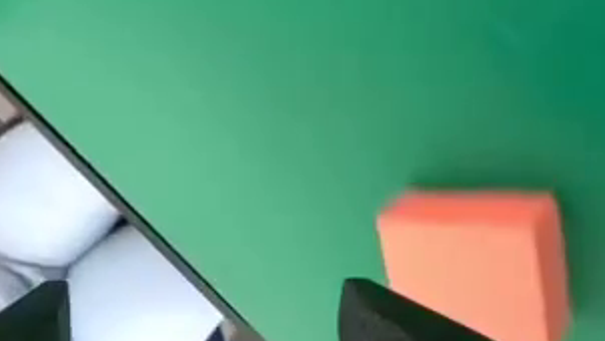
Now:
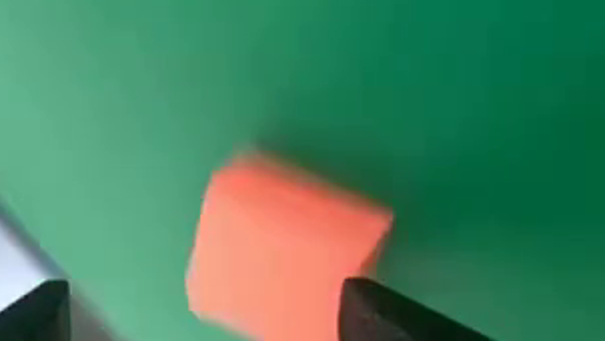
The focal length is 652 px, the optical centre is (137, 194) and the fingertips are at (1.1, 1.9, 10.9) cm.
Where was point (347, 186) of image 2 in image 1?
[508, 186]
